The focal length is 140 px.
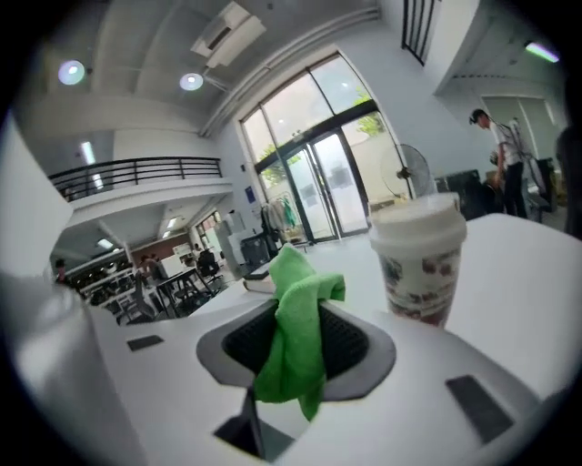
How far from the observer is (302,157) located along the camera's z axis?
3.16 m

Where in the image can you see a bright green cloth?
(296, 337)

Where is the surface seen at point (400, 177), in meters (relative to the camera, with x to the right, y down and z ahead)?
(1.533, -0.789, 1.656)

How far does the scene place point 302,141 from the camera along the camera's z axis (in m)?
2.97

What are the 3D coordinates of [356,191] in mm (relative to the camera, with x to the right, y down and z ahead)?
(1335, -880, 2815)

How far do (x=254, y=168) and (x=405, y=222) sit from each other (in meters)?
4.35

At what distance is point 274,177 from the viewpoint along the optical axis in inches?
144.19

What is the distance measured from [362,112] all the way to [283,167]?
2.26 meters

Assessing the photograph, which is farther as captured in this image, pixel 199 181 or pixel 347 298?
pixel 199 181

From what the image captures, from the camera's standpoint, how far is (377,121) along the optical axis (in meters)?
2.14

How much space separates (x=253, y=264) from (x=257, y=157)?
10.473ft

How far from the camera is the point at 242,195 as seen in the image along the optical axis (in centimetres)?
397.5

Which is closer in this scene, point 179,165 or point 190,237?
point 179,165

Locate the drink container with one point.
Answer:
(419,258)

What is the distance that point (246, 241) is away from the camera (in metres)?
3.76

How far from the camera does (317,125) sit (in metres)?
2.67

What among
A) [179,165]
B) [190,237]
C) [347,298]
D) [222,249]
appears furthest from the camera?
[190,237]

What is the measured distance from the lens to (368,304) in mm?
246

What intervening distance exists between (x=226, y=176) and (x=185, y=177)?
1.30m
